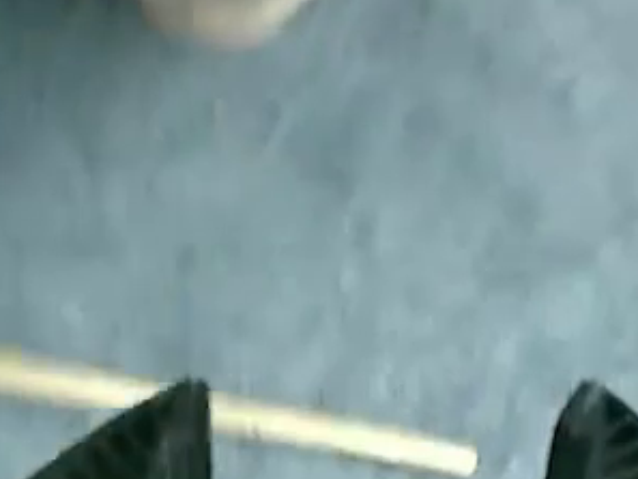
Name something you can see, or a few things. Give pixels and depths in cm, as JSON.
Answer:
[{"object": "loose chopstick", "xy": [7, 368], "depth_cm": 20.0}]

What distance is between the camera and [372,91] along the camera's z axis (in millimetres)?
217

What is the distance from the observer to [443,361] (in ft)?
0.718

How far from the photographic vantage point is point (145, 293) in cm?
20.5

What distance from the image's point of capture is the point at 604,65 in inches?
9.02

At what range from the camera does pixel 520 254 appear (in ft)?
0.733

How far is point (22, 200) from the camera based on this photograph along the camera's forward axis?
0.655 ft

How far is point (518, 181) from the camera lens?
0.224 m

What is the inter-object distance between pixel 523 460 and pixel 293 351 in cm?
5.9

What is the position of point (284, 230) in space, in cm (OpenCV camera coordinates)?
(-0.8, -0.2, 21.2)

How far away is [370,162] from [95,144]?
0.060 metres

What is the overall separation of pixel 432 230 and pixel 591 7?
0.065 metres

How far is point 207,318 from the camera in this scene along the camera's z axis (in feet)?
0.681

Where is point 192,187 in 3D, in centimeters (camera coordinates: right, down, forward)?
(-2.7, -1.1, 20.7)
